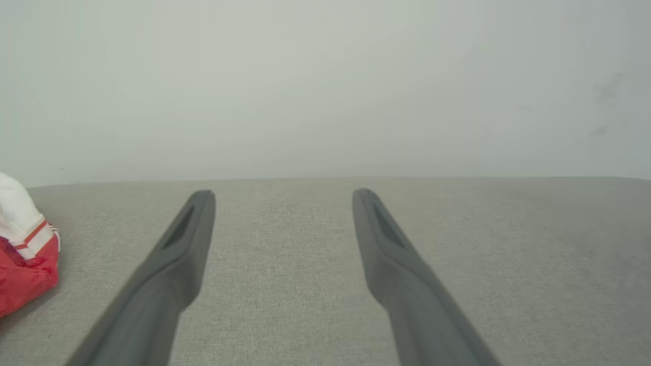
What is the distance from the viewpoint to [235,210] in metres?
0.395

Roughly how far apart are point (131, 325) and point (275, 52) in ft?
1.925

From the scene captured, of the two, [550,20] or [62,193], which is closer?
[62,193]

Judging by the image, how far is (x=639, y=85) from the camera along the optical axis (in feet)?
2.477

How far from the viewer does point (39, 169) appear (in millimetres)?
605

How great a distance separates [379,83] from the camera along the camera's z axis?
0.649 meters

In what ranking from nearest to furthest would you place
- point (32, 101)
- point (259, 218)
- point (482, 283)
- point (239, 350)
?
1. point (239, 350)
2. point (482, 283)
3. point (259, 218)
4. point (32, 101)

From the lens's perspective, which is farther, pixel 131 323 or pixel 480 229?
pixel 480 229

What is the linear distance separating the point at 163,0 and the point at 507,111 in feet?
2.203

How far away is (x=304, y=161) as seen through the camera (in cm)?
69.2

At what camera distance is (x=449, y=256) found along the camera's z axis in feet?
1.133

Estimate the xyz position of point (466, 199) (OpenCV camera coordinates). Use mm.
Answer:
(179, 21, 461)

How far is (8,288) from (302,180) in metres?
0.340

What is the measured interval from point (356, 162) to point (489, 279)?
0.422 metres

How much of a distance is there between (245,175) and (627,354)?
58.4cm

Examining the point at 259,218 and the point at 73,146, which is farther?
the point at 73,146

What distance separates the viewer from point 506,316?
0.932 ft

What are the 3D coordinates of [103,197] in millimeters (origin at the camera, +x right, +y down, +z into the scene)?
(-277, 18, 412)

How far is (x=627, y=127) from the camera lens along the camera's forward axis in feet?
2.621

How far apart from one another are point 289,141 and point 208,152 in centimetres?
15.6

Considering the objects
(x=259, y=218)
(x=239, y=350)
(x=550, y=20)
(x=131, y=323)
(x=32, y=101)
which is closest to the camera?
(x=131, y=323)

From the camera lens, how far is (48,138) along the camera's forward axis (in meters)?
0.583

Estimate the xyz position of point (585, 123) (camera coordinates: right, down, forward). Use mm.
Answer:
(556, -128, 772)
